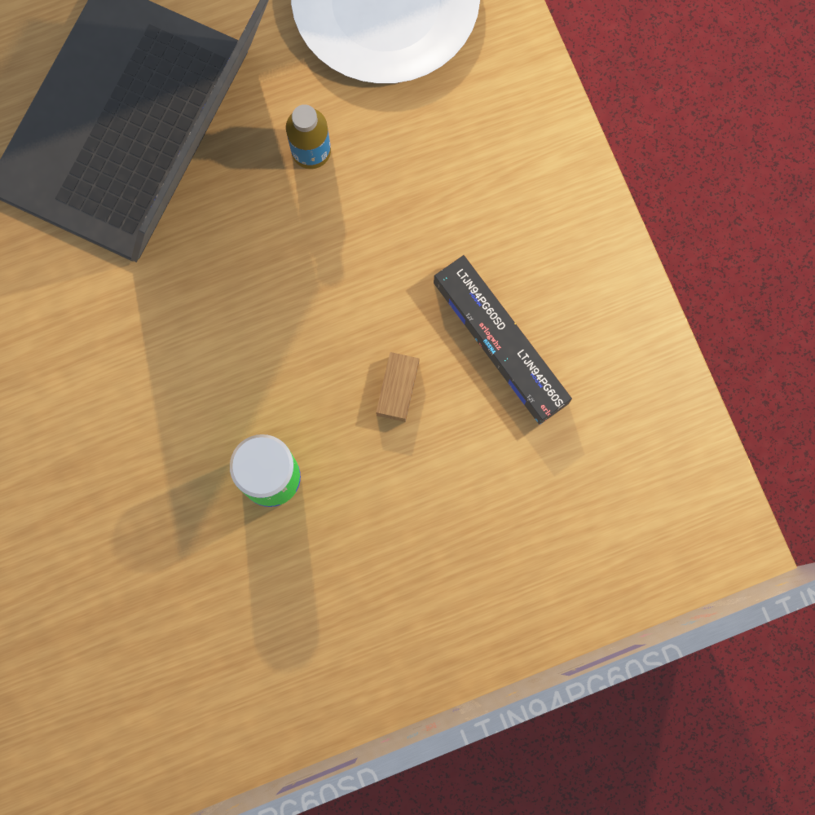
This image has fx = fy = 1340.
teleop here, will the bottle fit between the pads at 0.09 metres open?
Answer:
Yes
